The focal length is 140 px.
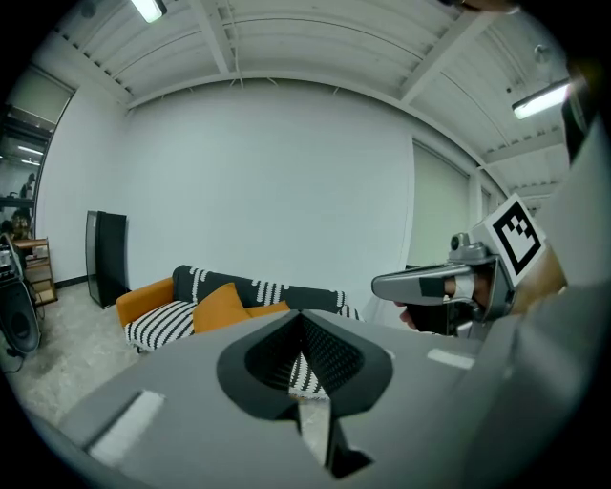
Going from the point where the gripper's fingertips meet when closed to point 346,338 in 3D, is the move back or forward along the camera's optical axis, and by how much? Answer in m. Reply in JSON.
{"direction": "back", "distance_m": 0.041}

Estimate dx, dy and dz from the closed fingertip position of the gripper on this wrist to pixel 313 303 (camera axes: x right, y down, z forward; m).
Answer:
(0.064, 0.434, 1.019)

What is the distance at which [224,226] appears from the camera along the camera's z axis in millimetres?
1132

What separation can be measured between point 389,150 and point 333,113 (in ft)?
2.279

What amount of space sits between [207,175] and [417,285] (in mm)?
1545

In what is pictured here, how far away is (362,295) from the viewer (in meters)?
1.254

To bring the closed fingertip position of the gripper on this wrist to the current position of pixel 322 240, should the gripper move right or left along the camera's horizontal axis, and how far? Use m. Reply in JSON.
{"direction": "right", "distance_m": 0.138}

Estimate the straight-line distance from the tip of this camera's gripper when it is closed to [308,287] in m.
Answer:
1.144

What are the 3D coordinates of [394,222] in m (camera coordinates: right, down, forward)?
(0.867, -0.210, 1.253)

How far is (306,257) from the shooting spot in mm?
1199

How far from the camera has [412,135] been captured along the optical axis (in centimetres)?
124.7

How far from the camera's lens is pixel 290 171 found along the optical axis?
1154mm

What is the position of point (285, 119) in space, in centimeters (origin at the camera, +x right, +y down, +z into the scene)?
(-18.0, -118.7, 112.2)

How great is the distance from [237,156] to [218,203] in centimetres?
46.5

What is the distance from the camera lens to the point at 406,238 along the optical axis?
1.270 m

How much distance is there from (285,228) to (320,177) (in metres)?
0.537

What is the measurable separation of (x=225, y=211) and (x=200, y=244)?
0.377 meters

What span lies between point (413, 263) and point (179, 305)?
7.686 ft

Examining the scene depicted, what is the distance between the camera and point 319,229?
3.927ft

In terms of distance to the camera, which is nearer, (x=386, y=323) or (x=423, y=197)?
(x=386, y=323)

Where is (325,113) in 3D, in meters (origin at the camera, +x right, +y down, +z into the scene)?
(0.203, -1.312, 1.145)

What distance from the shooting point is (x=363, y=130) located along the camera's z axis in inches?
46.68

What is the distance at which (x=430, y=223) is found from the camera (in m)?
1.423

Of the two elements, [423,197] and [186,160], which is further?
[423,197]
